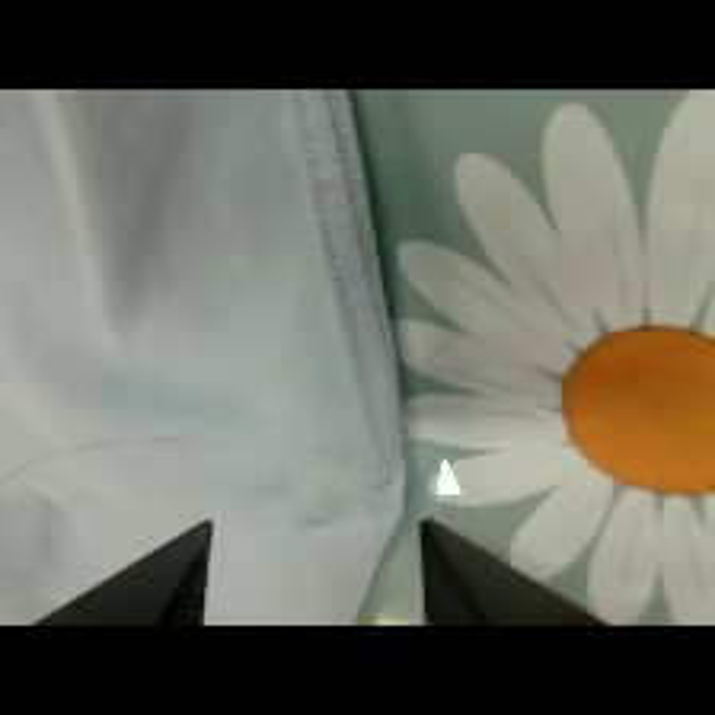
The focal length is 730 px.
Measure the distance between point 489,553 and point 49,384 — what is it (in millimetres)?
157

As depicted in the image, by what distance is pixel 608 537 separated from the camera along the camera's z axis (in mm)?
168

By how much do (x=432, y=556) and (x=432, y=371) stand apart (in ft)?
0.155

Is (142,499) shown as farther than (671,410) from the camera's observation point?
Yes

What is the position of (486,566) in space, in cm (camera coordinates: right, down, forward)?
(3.9, 3.7, 16.1)

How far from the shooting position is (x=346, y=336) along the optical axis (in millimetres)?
174

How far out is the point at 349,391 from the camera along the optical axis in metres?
0.182

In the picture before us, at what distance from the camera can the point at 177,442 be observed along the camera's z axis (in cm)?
23.0

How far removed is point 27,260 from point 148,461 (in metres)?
0.074

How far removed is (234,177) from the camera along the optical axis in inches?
6.59

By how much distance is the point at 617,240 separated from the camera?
13.4 cm

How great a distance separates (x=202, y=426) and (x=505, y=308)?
0.103 m

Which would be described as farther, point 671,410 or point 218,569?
point 218,569

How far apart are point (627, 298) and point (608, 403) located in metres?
0.023

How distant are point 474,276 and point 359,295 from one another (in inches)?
1.08

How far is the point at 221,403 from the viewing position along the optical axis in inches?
8.18

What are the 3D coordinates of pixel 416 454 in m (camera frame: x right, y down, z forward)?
(0.027, 0.014, 0.185)

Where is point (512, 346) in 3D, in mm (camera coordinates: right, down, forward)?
(43, -11, 155)

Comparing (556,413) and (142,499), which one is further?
(142,499)

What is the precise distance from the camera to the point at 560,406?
0.157 metres

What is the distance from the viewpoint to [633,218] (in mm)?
131
